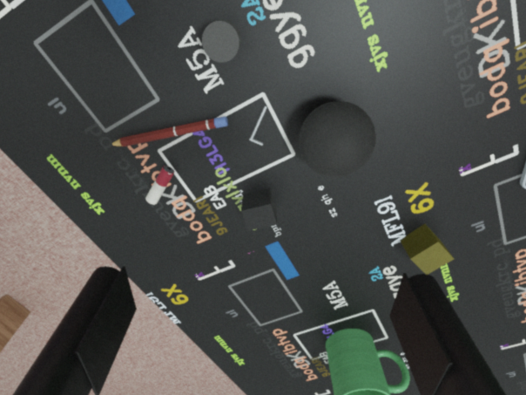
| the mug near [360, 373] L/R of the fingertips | right |
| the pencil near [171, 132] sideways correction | 10.0 centimeters left |
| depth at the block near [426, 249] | 38.7 centimeters |
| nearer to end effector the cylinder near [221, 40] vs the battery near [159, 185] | the cylinder |
